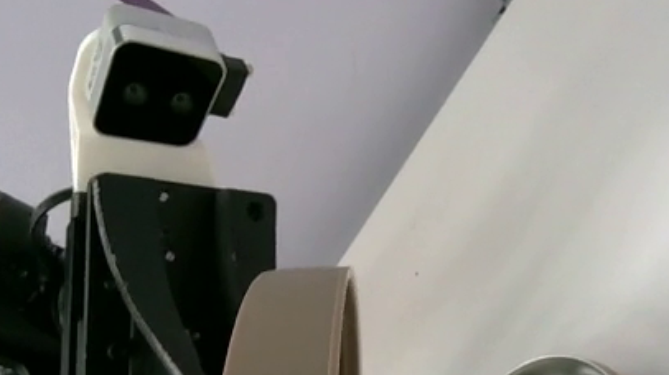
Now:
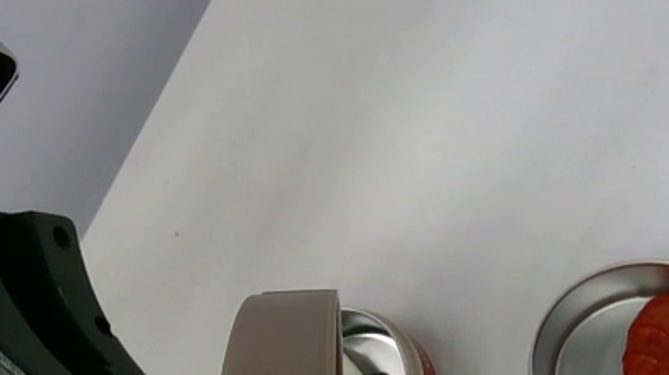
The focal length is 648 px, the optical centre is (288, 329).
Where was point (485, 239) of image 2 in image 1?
out of view
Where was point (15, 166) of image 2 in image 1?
[283, 208]
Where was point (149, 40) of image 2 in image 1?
[412, 96]
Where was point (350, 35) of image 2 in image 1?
[611, 86]
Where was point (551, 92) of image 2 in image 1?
out of view
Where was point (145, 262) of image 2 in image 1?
[384, 299]
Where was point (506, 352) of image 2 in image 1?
out of view
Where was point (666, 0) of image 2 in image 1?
out of view
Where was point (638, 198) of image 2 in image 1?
out of view
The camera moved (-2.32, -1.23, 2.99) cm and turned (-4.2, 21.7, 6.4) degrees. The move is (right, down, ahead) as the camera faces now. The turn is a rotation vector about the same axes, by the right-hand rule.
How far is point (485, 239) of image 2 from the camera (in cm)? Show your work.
In image 1: out of view, so can't triangulate
Depth by eye ≈ 44.8 cm
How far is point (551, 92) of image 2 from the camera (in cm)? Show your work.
In image 1: out of view, so can't triangulate
Depth by eye ≈ 45.2 cm
